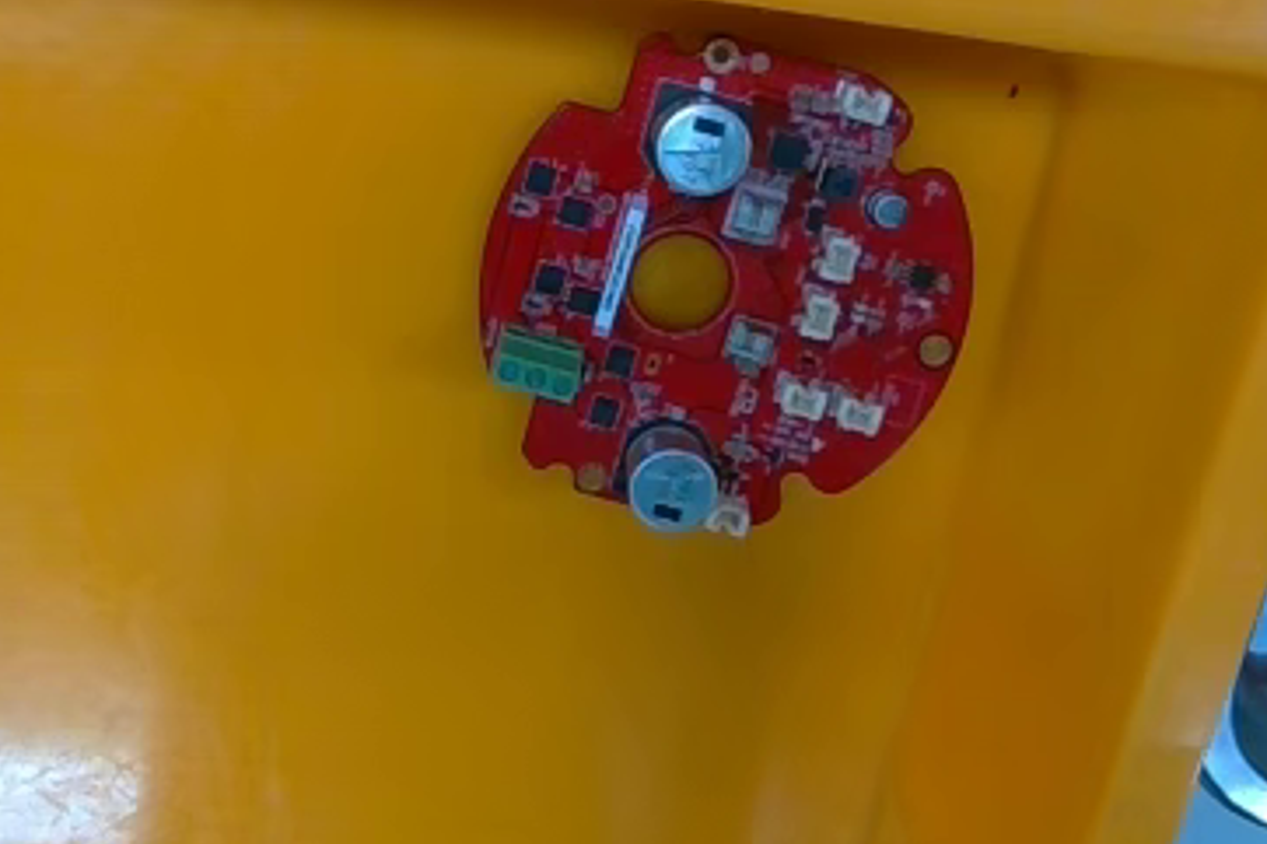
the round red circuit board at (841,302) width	9.2 centimeters
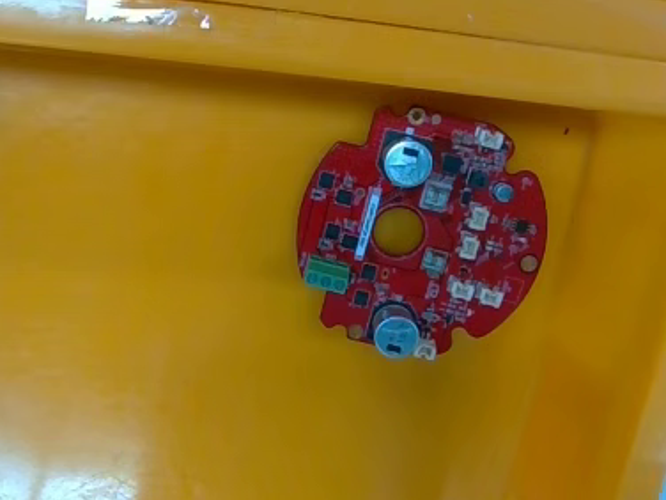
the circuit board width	9.2 centimeters
